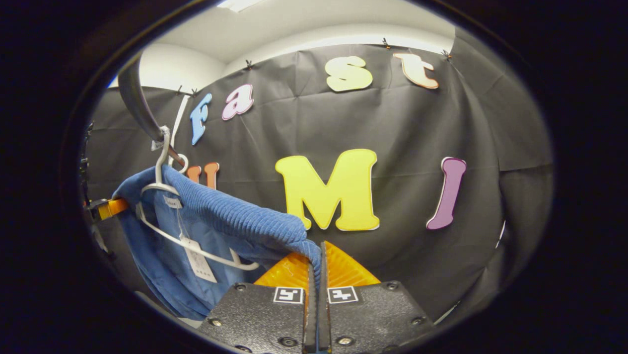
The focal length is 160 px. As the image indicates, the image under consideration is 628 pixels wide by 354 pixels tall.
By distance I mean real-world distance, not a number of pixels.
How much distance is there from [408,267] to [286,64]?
1.21m

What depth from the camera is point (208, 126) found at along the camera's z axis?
0.71 meters

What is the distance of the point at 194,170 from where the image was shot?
729mm

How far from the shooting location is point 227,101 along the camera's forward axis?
2.248 ft

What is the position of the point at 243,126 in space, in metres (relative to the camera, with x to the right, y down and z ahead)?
(-0.330, -0.272, 0.650)

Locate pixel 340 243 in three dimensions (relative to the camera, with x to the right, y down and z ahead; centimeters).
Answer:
(9.2, 26.4, 50.3)

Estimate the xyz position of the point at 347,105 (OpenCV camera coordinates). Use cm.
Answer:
(12.5, -31.0, 53.3)

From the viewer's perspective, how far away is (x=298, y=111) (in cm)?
59.0

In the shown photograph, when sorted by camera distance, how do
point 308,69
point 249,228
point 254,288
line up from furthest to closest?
point 308,69 > point 249,228 > point 254,288

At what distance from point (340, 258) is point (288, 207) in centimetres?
47.4

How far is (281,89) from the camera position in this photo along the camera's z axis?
0.62 m

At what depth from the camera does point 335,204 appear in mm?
511

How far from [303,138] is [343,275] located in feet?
1.78

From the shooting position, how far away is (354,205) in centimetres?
49.2

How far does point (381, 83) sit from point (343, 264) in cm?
69.6

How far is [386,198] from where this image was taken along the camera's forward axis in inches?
18.30

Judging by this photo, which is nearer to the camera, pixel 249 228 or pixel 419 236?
pixel 249 228

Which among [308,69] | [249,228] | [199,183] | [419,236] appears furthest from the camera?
[199,183]

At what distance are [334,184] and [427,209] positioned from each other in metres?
0.33

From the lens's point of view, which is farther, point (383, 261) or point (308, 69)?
point (308, 69)

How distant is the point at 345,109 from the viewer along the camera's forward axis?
53.3cm

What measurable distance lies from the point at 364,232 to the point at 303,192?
0.26 metres

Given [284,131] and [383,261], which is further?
[284,131]
